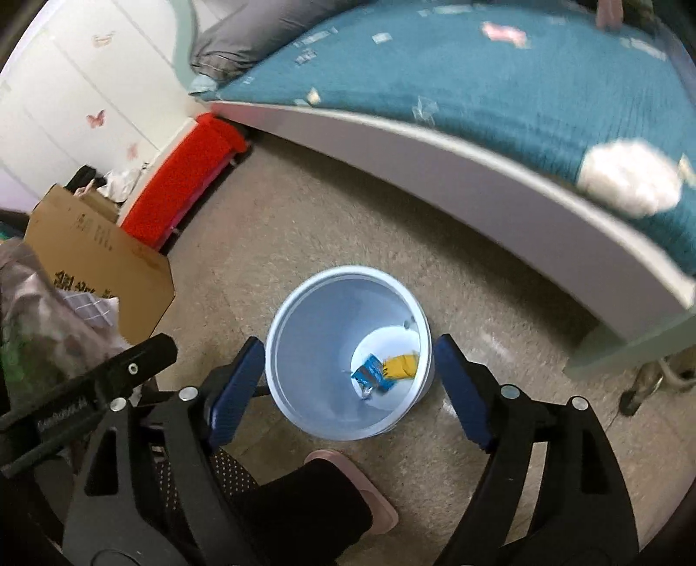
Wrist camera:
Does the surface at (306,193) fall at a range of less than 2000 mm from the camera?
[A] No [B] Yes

B

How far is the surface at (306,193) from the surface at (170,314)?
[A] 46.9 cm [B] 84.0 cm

B

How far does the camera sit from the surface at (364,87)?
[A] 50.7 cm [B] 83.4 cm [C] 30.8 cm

C

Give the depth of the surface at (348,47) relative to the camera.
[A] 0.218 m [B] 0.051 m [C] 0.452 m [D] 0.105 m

C

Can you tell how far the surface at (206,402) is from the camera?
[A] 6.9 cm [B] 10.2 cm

A

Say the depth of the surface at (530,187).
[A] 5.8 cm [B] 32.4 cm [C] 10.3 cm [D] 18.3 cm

D

